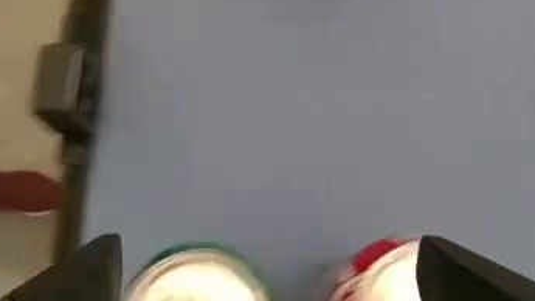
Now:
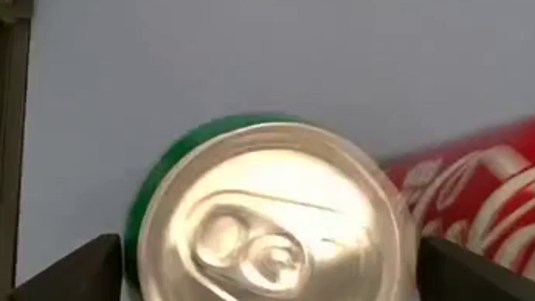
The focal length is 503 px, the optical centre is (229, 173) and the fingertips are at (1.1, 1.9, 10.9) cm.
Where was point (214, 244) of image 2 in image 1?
out of view
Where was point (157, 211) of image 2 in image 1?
[132, 298]
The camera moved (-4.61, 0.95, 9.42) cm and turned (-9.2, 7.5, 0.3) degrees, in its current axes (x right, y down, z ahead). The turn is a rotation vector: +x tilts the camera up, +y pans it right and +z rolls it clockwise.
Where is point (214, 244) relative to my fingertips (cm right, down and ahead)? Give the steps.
Match in image 1: out of view, so can't triangulate
Estimated depth ~ 9.5 cm
Right of the camera = (x - centre x) * depth / focal length = (214 - 229) * 9.5 / 503 = -0.3 cm
Down from the camera = (y - centre y) * depth / focal length = (244 - 173) * 9.5 / 503 = 1.3 cm
From the fingertips = (right, down, depth) - fingertips = (-0.3, 1.3, 9.5) - (1.1, 1.9, 10.9) = (-1.4, -0.6, -1.4) cm
Between the fingers? yes
